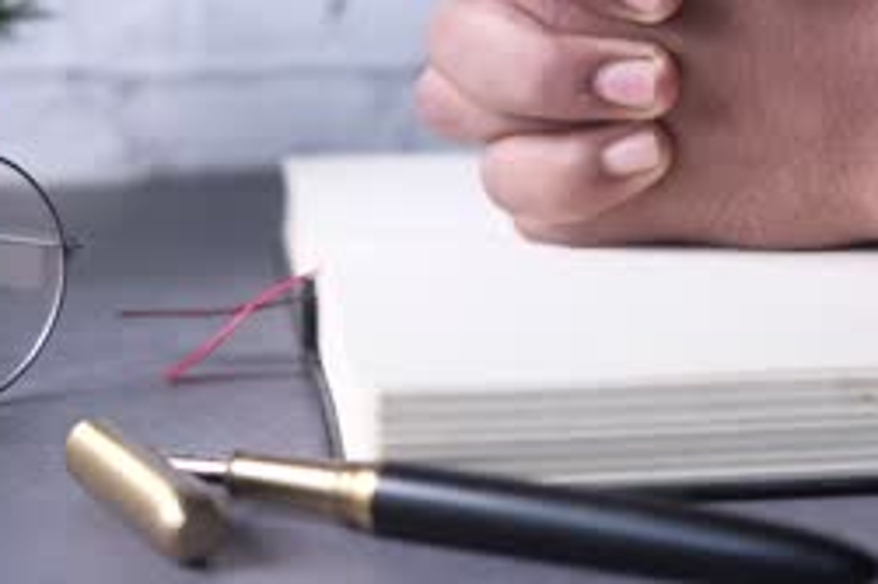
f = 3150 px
the gold pen cap depth (inches) = 19
depth reading for the open book (inches) = 20
